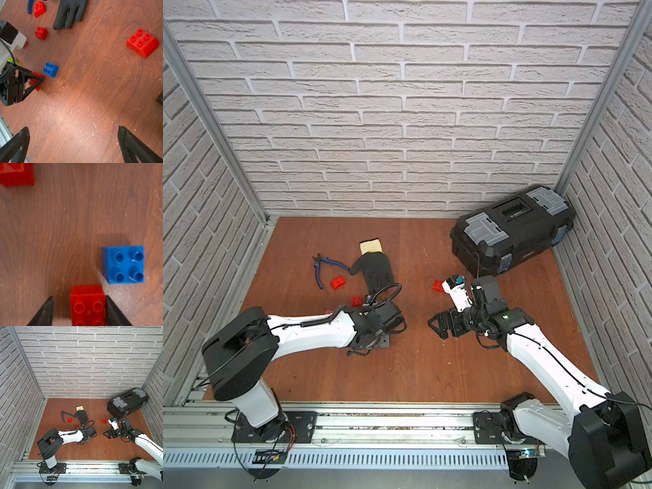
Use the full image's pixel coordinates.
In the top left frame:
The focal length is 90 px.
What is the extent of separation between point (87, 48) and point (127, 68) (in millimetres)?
104

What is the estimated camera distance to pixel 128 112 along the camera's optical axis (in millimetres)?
185

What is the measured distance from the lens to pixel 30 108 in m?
0.26

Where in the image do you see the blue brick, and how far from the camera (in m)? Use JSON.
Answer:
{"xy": [50, 69], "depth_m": 0.242}

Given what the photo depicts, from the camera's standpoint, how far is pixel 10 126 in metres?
0.28

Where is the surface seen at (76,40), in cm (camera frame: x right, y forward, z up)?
(-1.5, 25.2, 10.6)

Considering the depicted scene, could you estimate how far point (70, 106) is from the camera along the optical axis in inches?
8.87

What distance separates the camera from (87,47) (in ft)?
0.78

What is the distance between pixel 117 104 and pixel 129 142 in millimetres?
110

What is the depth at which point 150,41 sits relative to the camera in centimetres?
17.9

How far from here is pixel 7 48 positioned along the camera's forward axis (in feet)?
0.54

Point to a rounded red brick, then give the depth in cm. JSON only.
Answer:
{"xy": [142, 42], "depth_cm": 18.2}

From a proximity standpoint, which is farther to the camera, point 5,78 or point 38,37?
point 38,37

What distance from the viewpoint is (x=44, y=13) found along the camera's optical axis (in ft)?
1.05

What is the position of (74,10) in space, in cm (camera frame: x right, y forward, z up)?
(-2.0, 25.7, 18.9)

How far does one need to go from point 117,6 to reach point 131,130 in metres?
0.26

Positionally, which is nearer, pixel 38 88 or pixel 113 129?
pixel 113 129

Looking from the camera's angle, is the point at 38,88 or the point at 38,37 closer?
the point at 38,88

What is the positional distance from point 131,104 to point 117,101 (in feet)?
0.08
